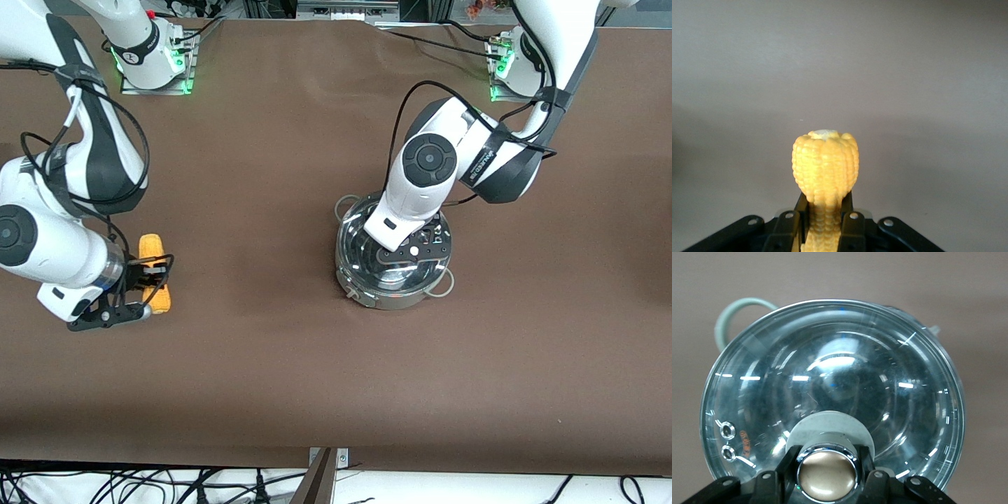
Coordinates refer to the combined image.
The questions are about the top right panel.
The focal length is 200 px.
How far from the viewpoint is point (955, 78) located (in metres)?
0.31

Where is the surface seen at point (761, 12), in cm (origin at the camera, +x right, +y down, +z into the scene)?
(-12.7, -18.1, 31.8)

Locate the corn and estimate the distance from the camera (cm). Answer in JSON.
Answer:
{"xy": [825, 162], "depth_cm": 11.9}

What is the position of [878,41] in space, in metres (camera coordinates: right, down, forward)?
(0.057, -0.132, 0.313)

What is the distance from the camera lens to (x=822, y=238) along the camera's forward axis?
127mm

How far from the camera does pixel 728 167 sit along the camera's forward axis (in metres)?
0.38

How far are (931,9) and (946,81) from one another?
10.9 centimetres

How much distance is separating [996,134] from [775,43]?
1.272 feet

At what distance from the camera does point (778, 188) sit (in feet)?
1.24

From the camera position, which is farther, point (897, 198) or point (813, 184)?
point (897, 198)

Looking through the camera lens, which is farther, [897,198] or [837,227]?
[897,198]

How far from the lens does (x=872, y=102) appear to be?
0.33 metres

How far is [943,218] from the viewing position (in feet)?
1.19

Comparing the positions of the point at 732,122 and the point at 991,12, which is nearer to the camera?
the point at 991,12

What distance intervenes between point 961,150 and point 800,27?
12.95 inches

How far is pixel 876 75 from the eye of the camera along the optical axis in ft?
1.06

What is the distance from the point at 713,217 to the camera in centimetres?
40.4

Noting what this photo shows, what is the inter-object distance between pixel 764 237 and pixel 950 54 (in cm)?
33.6
